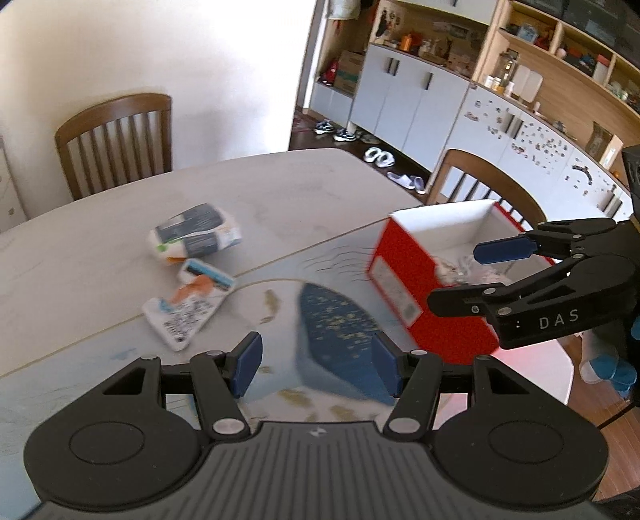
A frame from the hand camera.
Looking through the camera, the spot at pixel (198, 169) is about 1.8 ft away.
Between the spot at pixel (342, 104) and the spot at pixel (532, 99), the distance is 5.7 ft.
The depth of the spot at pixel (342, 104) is 8.4 ft.
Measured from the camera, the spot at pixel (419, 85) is 6.2 ft away.
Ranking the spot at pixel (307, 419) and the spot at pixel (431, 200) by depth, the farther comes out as the spot at pixel (431, 200).
